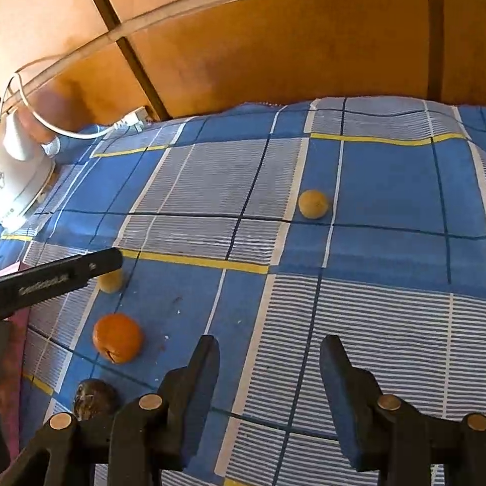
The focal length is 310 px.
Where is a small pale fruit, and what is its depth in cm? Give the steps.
Location: (313, 203)
Edge pixels: (298, 204), (328, 204)
Size in pixels = 328 - 298 = 30 px
True size ≈ 2.4 cm
Distance from the camera = focal length × true size / size in pixels = 310 × 2.4 / 30 = 24.8 cm
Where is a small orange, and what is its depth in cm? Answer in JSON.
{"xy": [117, 336], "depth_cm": 20.3}
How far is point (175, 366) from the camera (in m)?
0.21
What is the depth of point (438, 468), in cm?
13.4
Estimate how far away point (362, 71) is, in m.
0.30
